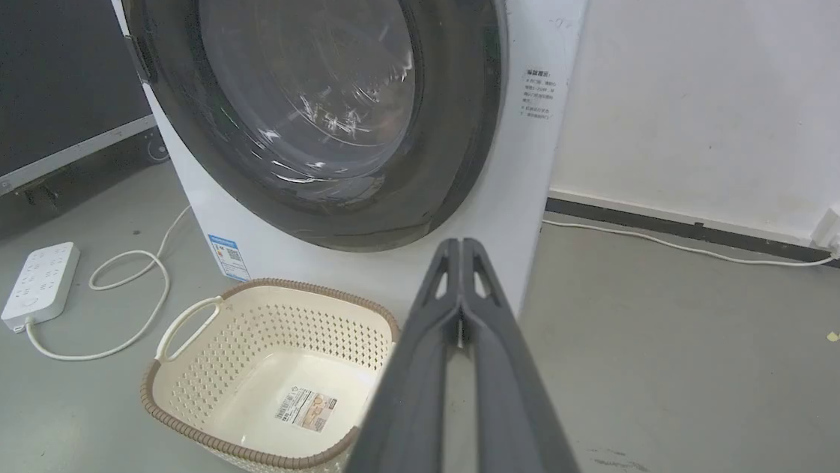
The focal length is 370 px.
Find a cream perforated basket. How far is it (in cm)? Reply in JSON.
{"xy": [261, 390], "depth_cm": 60.0}
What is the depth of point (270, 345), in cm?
64.9
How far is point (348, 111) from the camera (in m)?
0.500
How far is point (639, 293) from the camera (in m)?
0.814
